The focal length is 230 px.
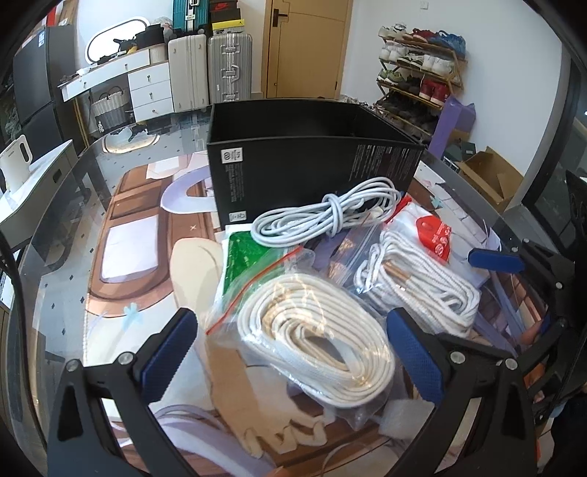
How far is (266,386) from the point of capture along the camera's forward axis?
103 mm

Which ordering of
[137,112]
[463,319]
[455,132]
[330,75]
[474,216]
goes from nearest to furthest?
[463,319], [474,216], [455,132], [137,112], [330,75]

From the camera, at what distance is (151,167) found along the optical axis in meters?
0.236

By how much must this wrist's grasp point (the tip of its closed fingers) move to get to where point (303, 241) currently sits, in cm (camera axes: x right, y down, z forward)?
(0.8, -3.6, 1.3)

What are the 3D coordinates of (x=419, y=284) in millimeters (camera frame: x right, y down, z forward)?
(82, 26, 128)

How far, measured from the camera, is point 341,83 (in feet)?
6.889

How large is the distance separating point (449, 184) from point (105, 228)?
44.6 centimetres

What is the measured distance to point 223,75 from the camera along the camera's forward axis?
131.4 cm

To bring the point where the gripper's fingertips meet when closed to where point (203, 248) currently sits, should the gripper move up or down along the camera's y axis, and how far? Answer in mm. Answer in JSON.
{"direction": "up", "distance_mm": 31}

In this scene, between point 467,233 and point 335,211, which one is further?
point 467,233

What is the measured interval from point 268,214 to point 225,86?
1792 millimetres

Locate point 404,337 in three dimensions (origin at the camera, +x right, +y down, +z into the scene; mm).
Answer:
(51, 42, 87)

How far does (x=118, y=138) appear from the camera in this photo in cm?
134.0

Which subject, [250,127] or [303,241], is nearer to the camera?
[303,241]

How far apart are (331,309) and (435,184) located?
0.875ft

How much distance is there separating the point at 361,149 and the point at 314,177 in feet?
0.139

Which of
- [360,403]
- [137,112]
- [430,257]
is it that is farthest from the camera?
[137,112]

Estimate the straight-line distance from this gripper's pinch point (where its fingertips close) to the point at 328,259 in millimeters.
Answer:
40

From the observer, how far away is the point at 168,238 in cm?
16.3

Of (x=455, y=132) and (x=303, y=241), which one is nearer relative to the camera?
(x=303, y=241)

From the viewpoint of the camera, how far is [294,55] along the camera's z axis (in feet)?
5.611

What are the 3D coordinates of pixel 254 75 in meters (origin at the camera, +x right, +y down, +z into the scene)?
(-0.382, -1.689, 1.767)

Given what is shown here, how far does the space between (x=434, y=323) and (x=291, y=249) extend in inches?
3.95

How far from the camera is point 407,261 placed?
139 mm

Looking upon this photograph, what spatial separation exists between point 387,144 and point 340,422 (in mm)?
190

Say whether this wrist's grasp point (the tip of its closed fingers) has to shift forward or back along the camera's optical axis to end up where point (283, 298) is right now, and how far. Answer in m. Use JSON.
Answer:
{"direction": "back", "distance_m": 0.019}

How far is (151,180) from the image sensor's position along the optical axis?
0.216 m
